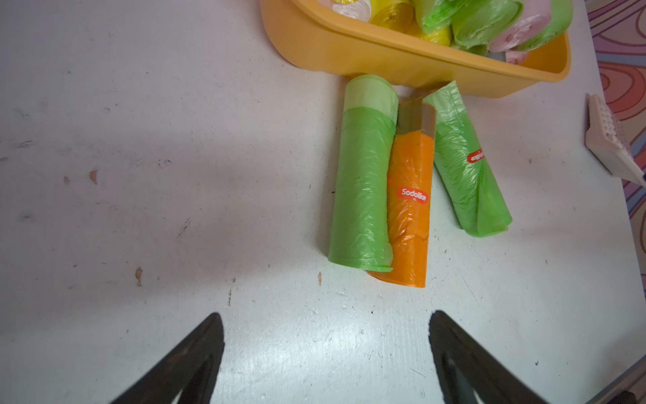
Input: Going straight to the green trash bag roll at (360, 244) from the bright green roll at (485, 17), does the wrist move toward the image's left or right side?
Output: Left.
Input: After mirroring the image horizontally, which of the two has the smaller x coordinate, the bright green roll at (485, 17) or the green trash bag roll at (360, 244)?
Output: The bright green roll.
